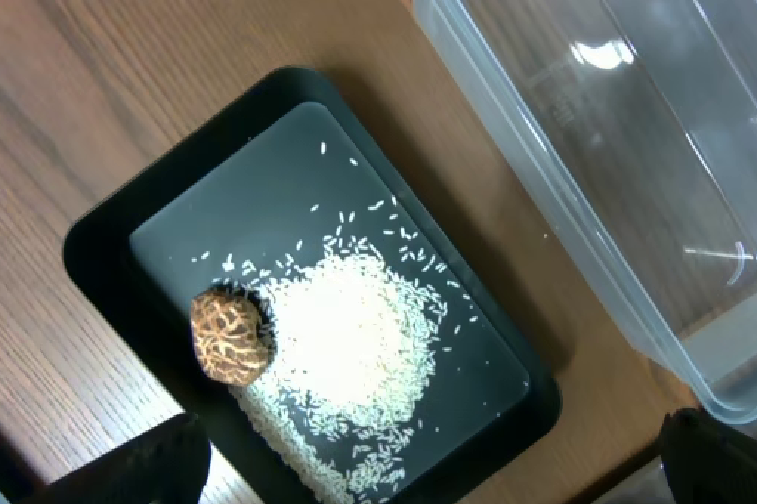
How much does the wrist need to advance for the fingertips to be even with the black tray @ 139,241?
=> 216mm
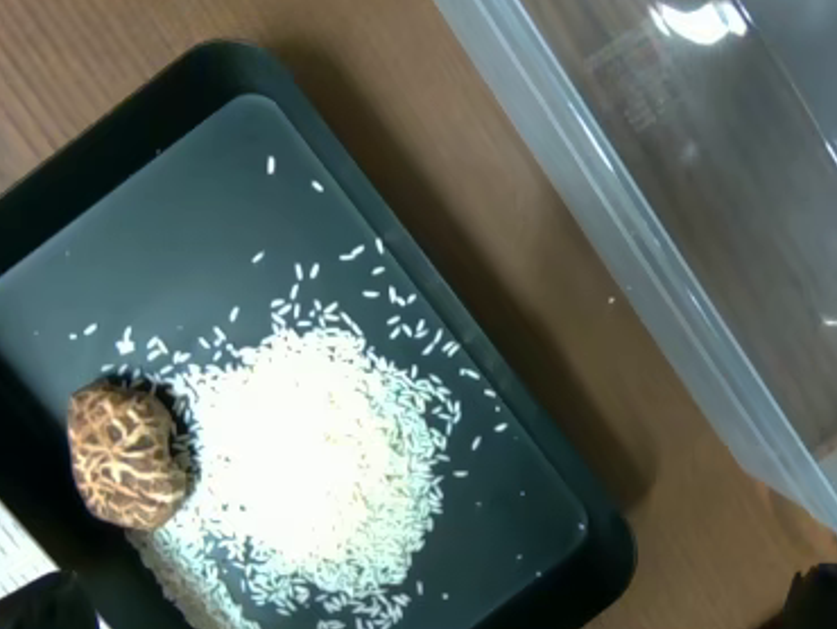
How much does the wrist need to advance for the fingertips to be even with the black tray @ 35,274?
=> 222mm
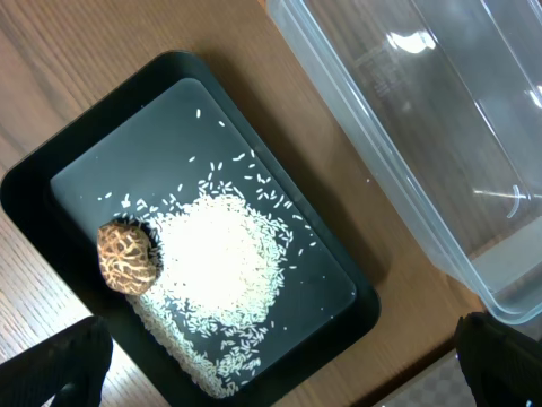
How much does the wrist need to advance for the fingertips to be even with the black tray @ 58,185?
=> 216mm
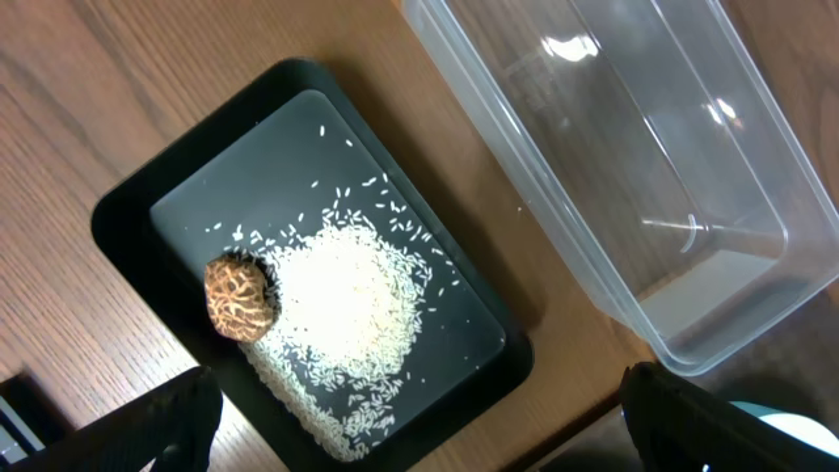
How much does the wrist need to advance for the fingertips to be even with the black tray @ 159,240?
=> 209mm
